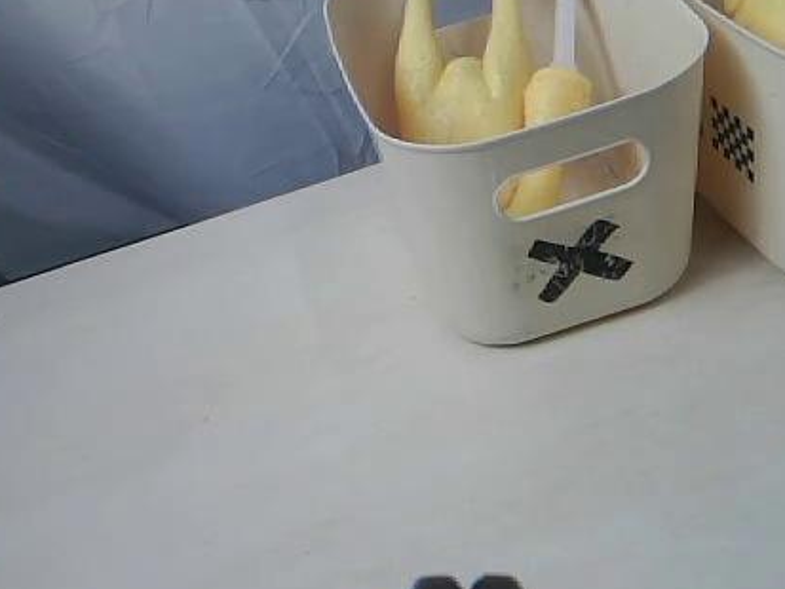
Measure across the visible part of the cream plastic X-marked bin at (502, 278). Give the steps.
True span ≈ 16.3 cm
Edge pixels: (384, 161), (696, 161)
Apparent span = 696 − 384 = 312 px
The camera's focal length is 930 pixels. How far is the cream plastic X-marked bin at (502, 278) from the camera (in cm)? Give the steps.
Distance = focal length × true span / apparent span = 930 × 16.3 / 312 = 48.6 cm
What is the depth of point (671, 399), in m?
0.497
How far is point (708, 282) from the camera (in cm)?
55.4
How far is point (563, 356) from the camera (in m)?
0.534
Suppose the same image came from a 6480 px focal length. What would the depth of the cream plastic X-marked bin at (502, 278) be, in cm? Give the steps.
Distance = focal length × true span / apparent span = 6480 × 16.3 / 312 = 338.5 cm
